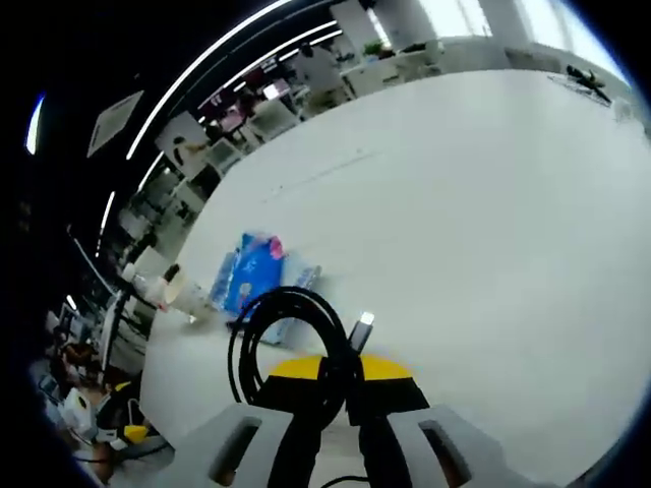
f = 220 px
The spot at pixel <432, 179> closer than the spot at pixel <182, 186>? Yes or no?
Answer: Yes
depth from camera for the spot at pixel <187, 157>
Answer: 237.6 cm
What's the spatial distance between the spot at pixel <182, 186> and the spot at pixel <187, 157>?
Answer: 82.7 cm
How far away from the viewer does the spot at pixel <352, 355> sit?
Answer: 10.2 cm
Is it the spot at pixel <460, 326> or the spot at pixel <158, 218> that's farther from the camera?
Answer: The spot at pixel <158, 218>
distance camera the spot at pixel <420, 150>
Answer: 32.8 cm
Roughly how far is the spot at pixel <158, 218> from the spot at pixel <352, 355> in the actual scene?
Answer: 577.0 cm
